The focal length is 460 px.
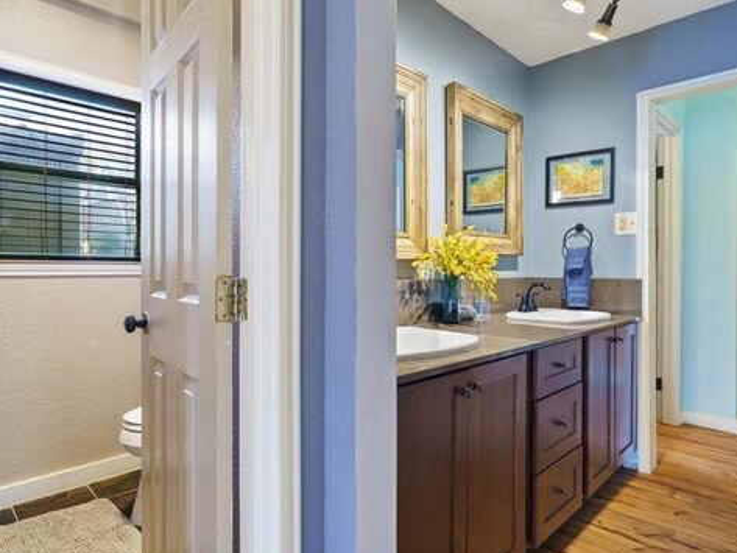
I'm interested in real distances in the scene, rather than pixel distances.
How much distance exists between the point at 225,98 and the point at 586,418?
1840 mm

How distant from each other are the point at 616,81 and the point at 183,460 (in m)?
2.77

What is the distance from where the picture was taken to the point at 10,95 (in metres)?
1.92

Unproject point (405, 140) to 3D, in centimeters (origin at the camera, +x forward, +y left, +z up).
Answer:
(201, -16, 60)

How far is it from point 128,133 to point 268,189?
1.97 meters

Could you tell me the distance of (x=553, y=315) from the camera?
7.71 feet

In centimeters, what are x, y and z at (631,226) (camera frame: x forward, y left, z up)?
(250, -139, 27)

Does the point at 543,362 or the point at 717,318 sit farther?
the point at 717,318

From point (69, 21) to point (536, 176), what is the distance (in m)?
2.58

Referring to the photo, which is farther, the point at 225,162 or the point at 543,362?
the point at 543,362

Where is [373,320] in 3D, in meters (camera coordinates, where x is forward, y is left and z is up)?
(0.79, -0.01, -0.07)

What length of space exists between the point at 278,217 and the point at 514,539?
1.34m

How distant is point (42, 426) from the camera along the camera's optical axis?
200 centimetres

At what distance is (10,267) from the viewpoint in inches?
75.0

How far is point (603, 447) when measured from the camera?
7.05 ft

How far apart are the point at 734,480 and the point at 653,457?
0.34m

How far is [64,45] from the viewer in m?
2.00

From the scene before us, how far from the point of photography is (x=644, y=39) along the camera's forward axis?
8.14 feet

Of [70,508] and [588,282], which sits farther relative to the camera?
[588,282]

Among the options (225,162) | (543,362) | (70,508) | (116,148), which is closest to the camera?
(225,162)

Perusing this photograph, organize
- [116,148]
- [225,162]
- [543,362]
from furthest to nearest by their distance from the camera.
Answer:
[116,148] → [543,362] → [225,162]

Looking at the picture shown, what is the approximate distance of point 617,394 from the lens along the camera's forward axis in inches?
88.8

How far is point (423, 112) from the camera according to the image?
2.06m
